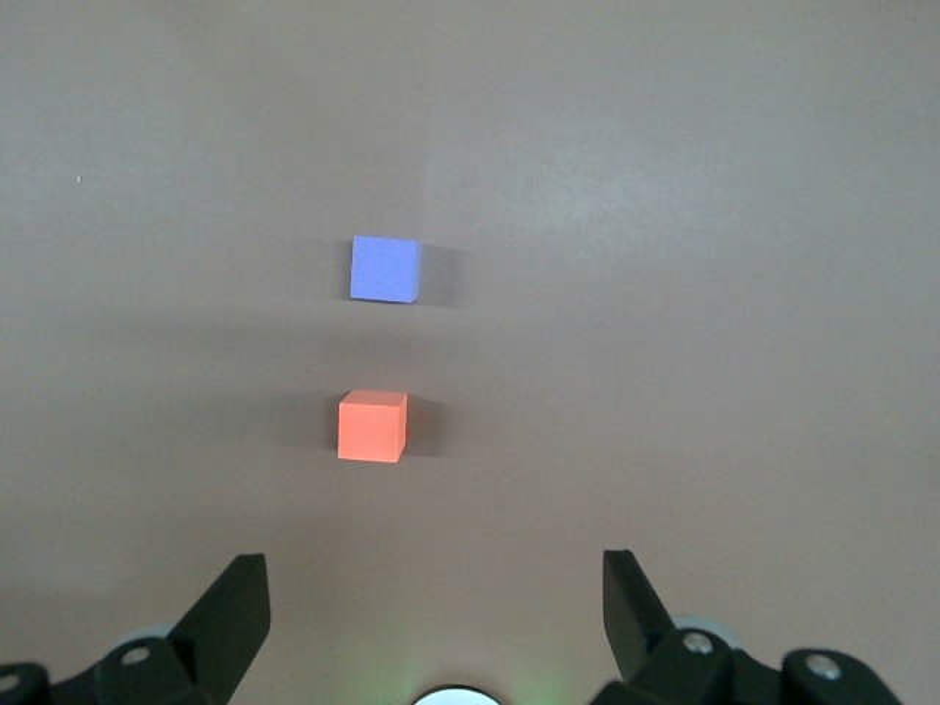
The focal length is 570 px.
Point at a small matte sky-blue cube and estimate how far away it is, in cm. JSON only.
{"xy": [387, 263], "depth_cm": 55.1}
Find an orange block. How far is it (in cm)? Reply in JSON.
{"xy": [373, 417], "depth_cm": 58.1}
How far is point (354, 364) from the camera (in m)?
0.632
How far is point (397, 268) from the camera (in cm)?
55.2
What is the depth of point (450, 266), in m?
0.609
